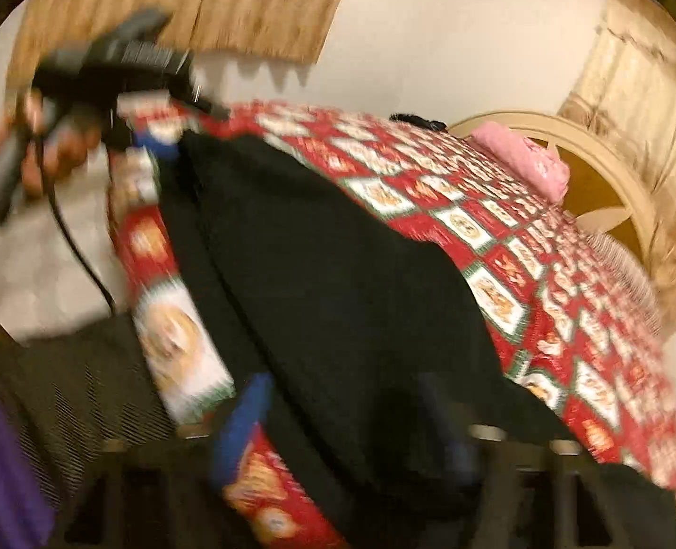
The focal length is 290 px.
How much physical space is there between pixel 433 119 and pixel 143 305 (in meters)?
2.16

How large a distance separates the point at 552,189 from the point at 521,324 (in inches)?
50.70

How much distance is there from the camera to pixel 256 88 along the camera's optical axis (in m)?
1.26

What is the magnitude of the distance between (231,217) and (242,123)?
11.59 inches

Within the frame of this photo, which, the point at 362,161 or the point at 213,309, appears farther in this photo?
the point at 362,161

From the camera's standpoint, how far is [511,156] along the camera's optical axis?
1171mm

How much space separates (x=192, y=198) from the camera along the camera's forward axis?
8.52 inches

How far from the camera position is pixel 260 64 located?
116.2 cm

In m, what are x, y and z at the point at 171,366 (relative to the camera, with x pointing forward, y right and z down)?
(0.122, -0.083, 0.044)

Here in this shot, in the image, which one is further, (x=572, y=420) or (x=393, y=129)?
(x=393, y=129)

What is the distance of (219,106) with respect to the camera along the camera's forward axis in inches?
6.74

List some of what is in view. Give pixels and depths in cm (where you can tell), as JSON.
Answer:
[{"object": "dark mesh seat", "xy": [74, 397]}, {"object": "pants", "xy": [325, 278], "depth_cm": 18.3}, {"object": "tan round-backed chair", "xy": [619, 171]}]

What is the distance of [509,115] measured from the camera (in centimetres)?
140.2

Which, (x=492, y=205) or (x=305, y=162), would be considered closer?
(x=305, y=162)

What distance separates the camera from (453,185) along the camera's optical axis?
507mm

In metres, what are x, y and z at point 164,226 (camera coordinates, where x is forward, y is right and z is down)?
(0.187, -0.128, -0.038)

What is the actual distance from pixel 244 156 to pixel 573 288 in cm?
54.8

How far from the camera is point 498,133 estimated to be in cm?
121.9
